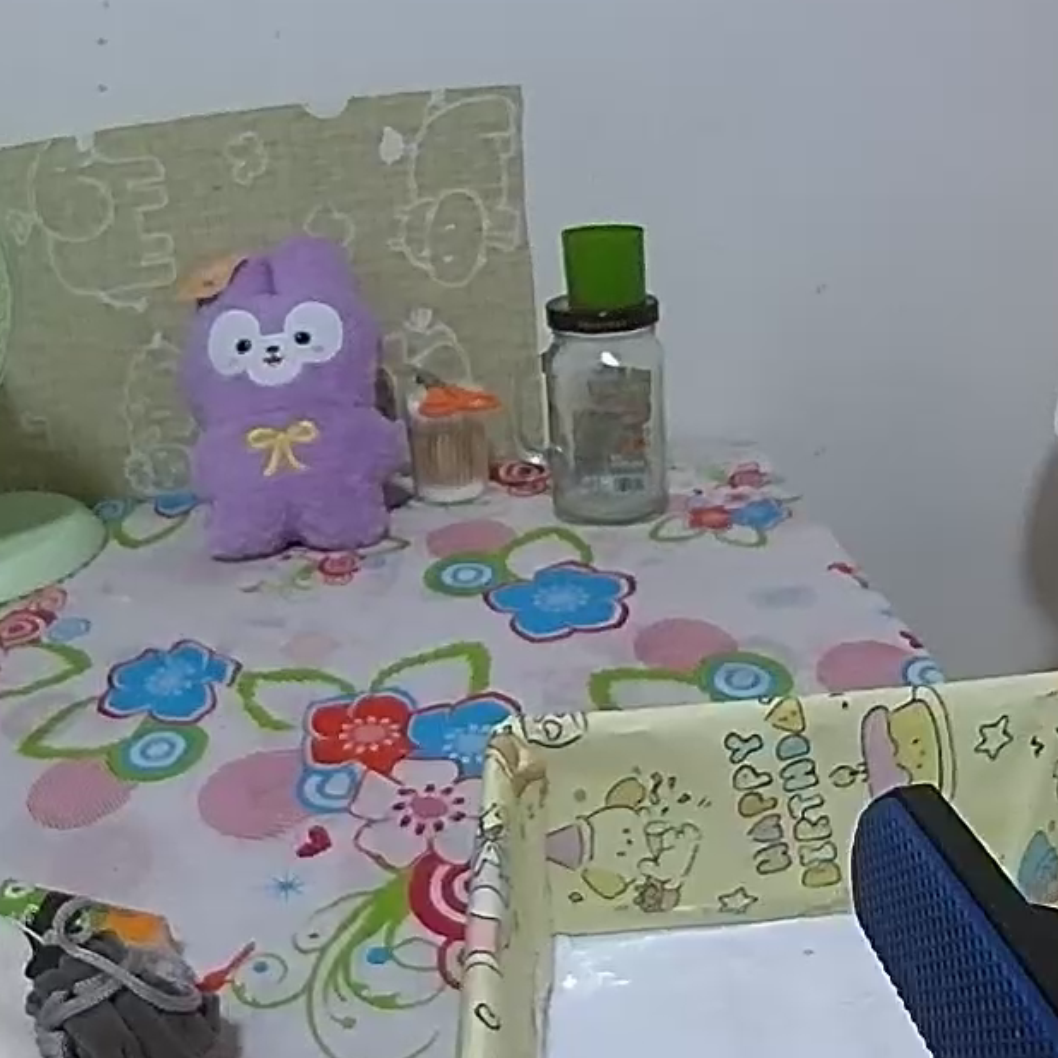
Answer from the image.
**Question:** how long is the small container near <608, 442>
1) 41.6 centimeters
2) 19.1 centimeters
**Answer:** 2

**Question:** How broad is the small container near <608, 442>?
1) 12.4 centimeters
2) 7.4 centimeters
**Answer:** 2

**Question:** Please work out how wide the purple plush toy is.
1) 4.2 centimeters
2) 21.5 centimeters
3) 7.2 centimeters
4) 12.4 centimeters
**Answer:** 4

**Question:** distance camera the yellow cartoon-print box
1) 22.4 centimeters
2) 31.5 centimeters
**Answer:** 2

